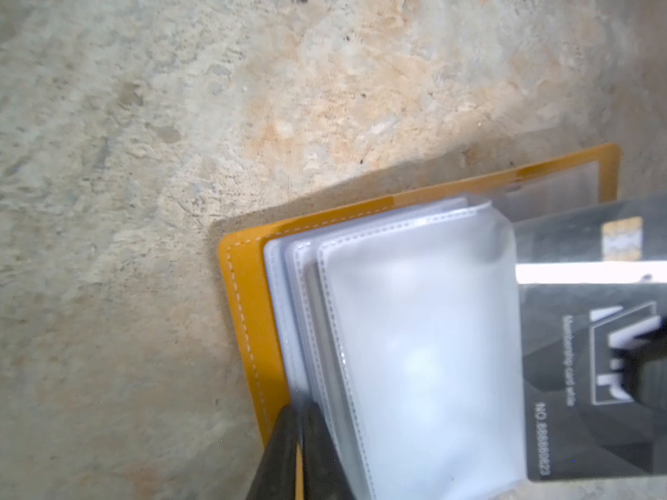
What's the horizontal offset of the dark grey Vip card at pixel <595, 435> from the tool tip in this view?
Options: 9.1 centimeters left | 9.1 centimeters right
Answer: 9.1 centimeters right
